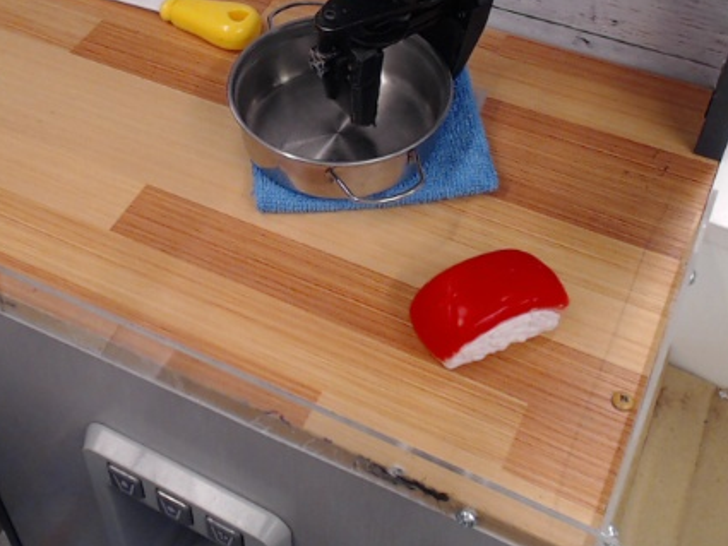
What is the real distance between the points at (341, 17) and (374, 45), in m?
0.021
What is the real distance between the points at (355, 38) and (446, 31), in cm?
6.9
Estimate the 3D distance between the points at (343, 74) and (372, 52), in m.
0.019
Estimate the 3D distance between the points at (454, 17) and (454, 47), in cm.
1.5
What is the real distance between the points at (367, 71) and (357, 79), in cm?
0.6
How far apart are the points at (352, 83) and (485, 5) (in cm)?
7.4
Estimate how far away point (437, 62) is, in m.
0.499
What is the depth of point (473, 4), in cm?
46.1
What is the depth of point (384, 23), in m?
0.449
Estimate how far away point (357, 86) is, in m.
0.443
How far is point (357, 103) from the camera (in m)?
0.454
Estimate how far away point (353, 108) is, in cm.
45.8
